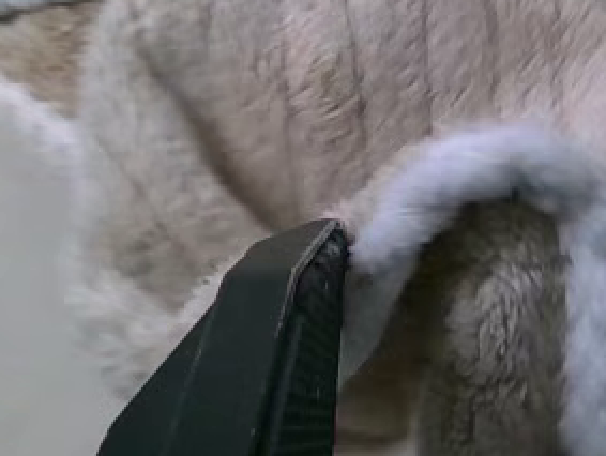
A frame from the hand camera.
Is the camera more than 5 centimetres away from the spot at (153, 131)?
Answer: yes
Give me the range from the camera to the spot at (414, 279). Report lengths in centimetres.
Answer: Close to 9.8 centimetres.
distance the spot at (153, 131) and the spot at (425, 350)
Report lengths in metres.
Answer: Estimated: 0.051 metres.
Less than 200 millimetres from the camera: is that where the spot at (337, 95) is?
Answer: yes
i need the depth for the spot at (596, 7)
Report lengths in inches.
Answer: 5.2 inches, roughly.
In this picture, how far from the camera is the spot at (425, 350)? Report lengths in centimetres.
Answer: The depth is 9.8 centimetres.
